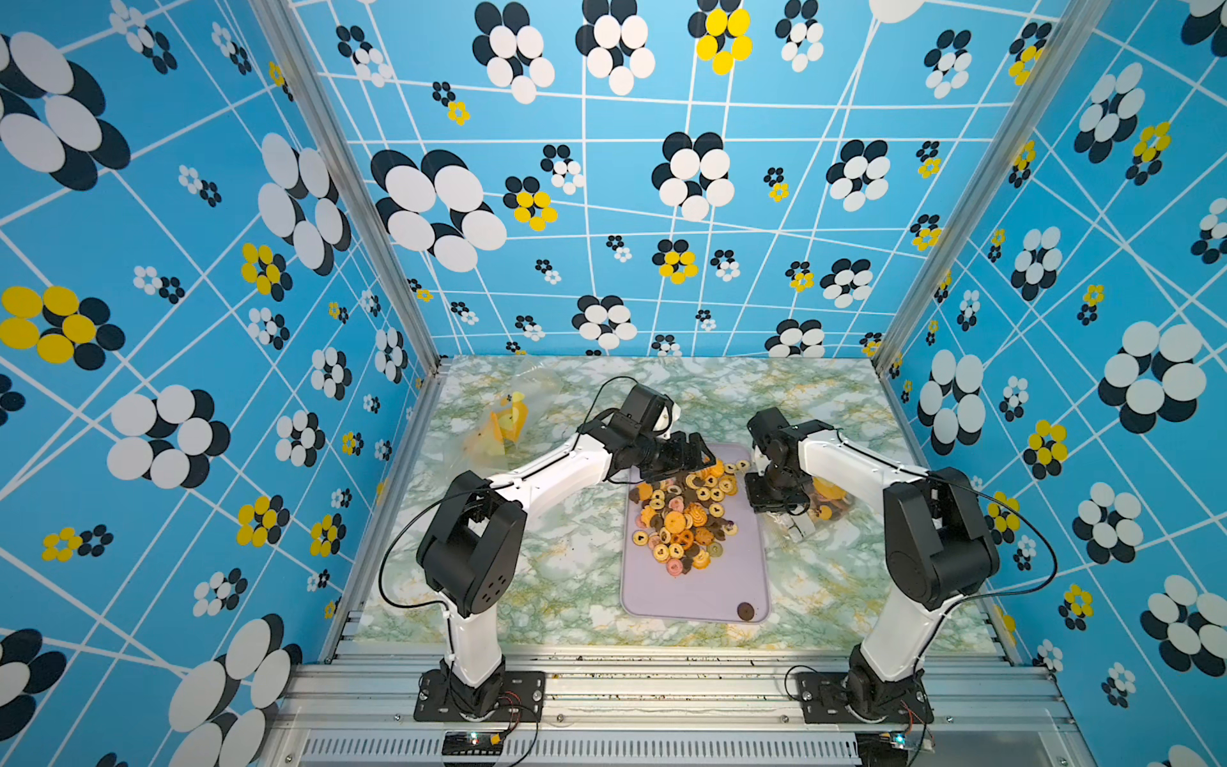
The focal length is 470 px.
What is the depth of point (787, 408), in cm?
113.2
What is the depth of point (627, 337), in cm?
121.9
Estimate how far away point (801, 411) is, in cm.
112.9
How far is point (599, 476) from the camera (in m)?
0.640
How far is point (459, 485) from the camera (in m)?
0.504
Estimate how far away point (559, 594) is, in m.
0.861
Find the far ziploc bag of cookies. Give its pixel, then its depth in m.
(521, 416), 1.026 m
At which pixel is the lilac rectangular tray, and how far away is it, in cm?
(651, 592), 85.4 cm
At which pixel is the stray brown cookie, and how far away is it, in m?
(746, 611), 0.832 m
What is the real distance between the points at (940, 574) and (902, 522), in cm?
6.2
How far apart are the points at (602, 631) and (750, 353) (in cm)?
79.1
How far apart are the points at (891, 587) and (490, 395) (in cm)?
91.9
